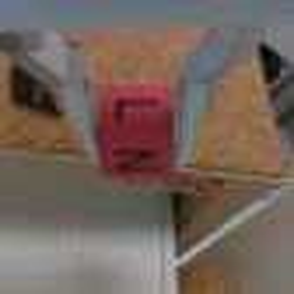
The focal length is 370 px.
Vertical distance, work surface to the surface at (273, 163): 0.0 centimeters
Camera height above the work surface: 21.6 centimeters
